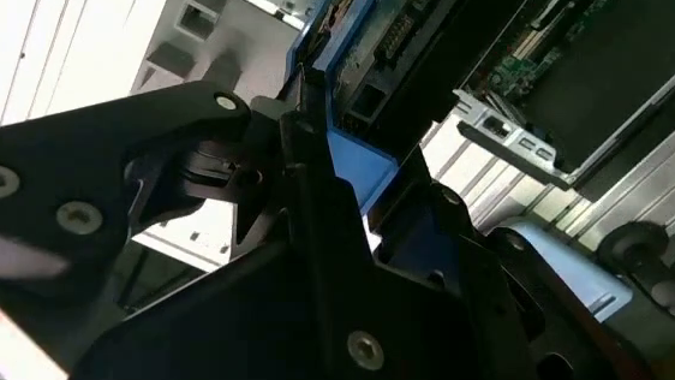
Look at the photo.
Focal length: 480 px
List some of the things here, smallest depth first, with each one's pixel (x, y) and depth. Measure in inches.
1. light blue plastic part: [366, 168]; 4.9 in
2. light blue plastic part: [601, 292]; 23.0 in

